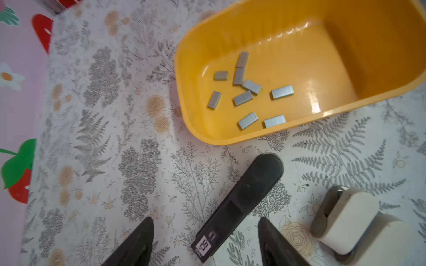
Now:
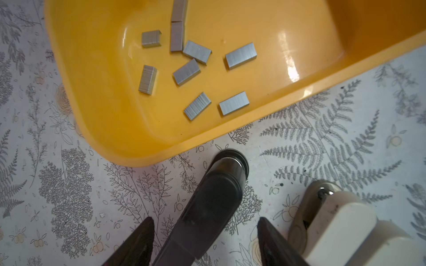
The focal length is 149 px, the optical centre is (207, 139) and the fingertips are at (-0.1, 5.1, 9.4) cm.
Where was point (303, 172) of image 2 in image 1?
[325, 178]
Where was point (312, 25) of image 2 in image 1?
[333, 78]
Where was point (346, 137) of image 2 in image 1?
[360, 156]
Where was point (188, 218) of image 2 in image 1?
[244, 182]
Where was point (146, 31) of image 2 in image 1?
[218, 71]
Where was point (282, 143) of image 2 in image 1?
[309, 154]
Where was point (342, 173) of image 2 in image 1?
[357, 182]
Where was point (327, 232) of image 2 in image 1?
[342, 214]
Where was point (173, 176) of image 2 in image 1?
[222, 168]
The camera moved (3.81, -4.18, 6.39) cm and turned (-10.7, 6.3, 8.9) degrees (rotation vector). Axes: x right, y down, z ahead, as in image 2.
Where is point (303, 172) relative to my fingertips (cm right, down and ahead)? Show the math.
In image 1: (325, 178)
Lens distortion: small
Corrected for the turn = (325, 178) rotated by (10.7, -6.3, -8.9) degrees = (301, 132)
Parallax in y = 132 - 172 = -40 px
Pixels from centre = 132 - 139 = -7 px
Depth = (focal length * move down - pixels from centre * move ahead) / parallax = (149 * (-4.18) - (-7) * 6.39) / (-40) = (-622.82 - (-44.73)) / (-40) = -578.09 / (-40) = 14.5 cm
Right of the camera ≈ 9.5 cm
Down from the camera ≈ 3.0 cm
From the fingertips = (right, down, depth) - fingertips = (9.5, 3.0, 14.5) - (-0.1, 5.1, 9.4) = (9.6, -2.1, 5.1) cm
Between the fingers? no
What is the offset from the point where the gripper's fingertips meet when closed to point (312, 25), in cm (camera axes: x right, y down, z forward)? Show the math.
In image 1: (333, 78)
Lens distortion: small
Corrected for the turn = (333, 78) rotated by (10.7, -6.3, -8.9) degrees = (306, 30)
Parallax in x = 306 - 312 = -6 px, too small to triangulate
Estimated depth ≈ 13.3 cm
Right of the camera ≈ 9.4 cm
Down from the camera ≈ -9.5 cm
From the fingertips = (right, down, depth) - fingertips = (9.4, -9.5, 13.3) - (-0.1, 5.1, 9.4) = (9.5, -14.6, 3.9) cm
Between the fingers? no
